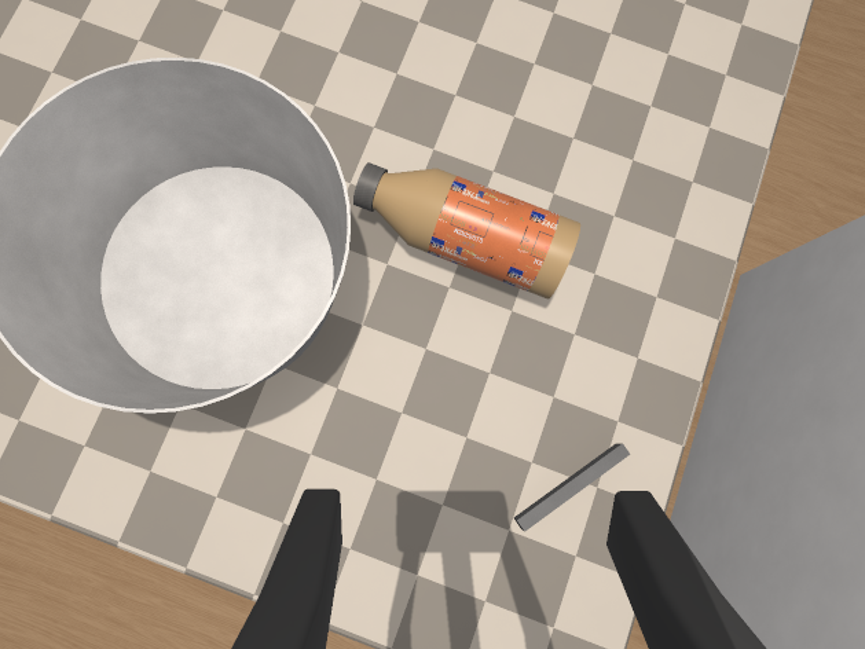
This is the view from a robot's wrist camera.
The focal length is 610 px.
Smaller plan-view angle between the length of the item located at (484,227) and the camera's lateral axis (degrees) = 21
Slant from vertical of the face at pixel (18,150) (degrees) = 10
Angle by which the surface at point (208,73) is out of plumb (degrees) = 10
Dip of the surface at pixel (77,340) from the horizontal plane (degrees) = 79
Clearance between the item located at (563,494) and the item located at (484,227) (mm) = 107
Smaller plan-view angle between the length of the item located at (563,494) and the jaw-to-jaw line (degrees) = 35
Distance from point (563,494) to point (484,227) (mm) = 179
